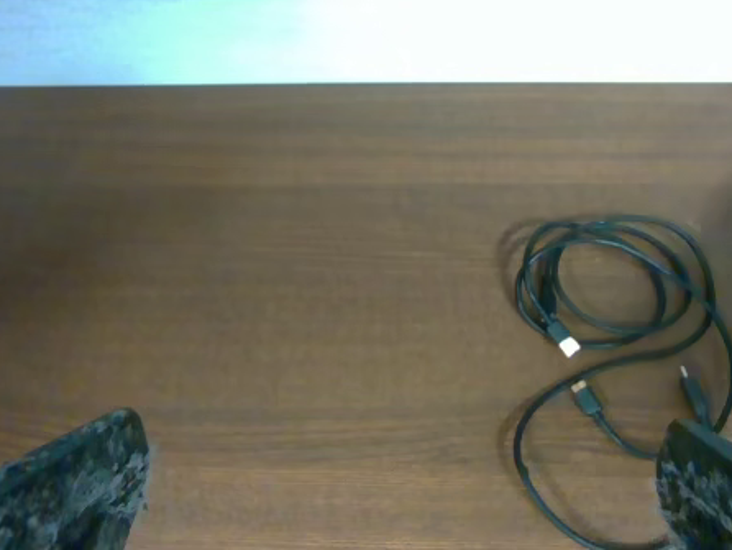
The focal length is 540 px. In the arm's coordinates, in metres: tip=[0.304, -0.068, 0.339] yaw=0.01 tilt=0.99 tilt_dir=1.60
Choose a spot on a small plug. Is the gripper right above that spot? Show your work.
Small plug: at (691, 385)
Going straight down, the gripper lands at: (421, 537)
Gap right in the picture ≈ 0.227 m
Gap up in the picture ≈ 0.116 m
Picture right, in the arm's axes = (cos(yaw), sin(yaw)) = (cos(0.01), sin(0.01)) = (1.000, 0.010)
Picture up, in the arm's axes = (-sin(yaw), cos(yaw)) = (-0.010, 1.000)
Move = gap right × picture right + gap up × picture up = 0.227 × (1.000, 0.010) + 0.116 × (-0.010, 1.000) = (0.226, 0.118) m
New position = tip + move = (0.304, -0.068) + (0.226, 0.118) = (0.530, 0.050) m
Length of the move = √(0.226² + 0.118²) = 0.255 m
Lined up (within 0.02 m)? 0.255 ≥ 0.02, so no
